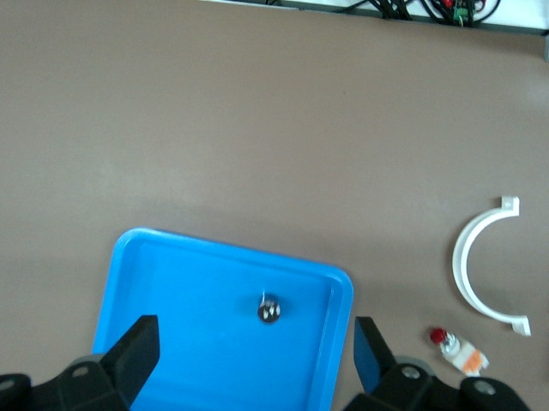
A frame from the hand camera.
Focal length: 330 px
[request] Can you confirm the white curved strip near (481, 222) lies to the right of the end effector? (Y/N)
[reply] Y.
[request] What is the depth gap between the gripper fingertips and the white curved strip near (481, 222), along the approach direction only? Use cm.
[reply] 31.2
